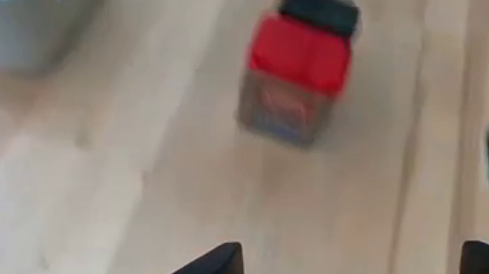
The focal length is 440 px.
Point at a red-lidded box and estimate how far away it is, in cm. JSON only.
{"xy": [295, 77], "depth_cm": 28.0}
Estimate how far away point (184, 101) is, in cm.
33.9
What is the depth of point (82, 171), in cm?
29.9
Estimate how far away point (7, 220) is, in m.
0.28
